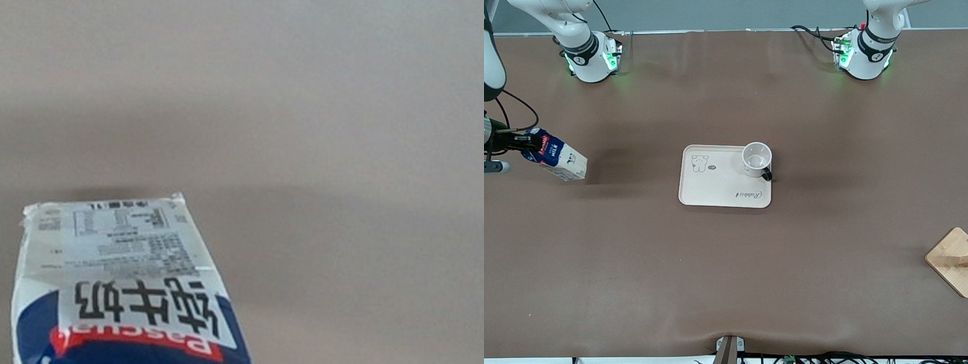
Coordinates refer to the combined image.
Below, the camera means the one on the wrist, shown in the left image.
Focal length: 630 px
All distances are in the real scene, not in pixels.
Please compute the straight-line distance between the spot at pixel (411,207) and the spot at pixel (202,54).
Approximately 6.1 inches.
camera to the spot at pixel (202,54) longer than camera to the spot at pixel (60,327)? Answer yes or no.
Yes.
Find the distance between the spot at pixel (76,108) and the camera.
Approximately 14.9 inches.
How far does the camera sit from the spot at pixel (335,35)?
Approximately 14.5 inches.
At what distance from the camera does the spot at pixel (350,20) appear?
Approximately 14.4 inches.
